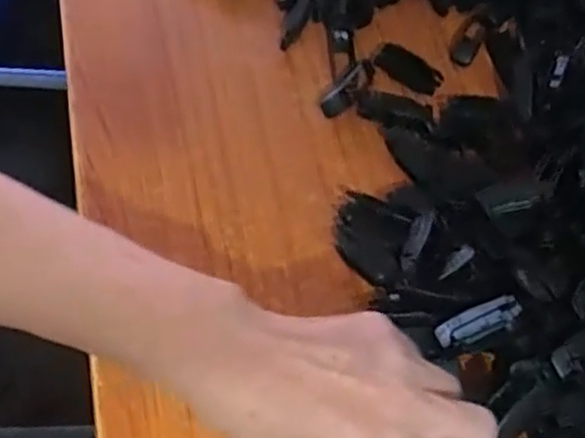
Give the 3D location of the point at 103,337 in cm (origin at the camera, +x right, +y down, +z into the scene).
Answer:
(-8.2, 5.2, 30.0)

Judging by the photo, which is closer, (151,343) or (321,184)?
(151,343)

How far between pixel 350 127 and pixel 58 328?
0.801 feet

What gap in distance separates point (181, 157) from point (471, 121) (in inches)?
7.75

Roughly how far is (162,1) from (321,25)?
119 millimetres

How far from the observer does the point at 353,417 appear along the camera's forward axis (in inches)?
11.15

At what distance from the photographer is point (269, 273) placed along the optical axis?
1.343 feet

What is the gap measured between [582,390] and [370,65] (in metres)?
0.261

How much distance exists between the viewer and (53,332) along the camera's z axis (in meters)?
0.304

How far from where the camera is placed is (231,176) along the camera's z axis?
440 mm

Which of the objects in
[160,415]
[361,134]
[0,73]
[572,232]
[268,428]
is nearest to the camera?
[268,428]

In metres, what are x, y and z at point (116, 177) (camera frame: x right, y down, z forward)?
(-0.110, -0.026, 0.432)

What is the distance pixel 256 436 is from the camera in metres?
0.293

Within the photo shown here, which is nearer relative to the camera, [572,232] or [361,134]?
[572,232]

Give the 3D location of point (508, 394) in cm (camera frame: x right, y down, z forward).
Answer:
(11.4, 9.2, 36.0)

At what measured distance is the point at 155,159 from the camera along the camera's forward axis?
1.448ft

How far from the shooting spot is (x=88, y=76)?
0.467m

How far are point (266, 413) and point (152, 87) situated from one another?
26.6 cm

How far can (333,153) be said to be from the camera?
1.486 feet

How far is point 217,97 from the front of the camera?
471mm

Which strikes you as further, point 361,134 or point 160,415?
point 361,134

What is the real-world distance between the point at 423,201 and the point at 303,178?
0.077 meters

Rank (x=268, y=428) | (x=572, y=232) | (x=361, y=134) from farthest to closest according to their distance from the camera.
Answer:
(x=361, y=134), (x=572, y=232), (x=268, y=428)
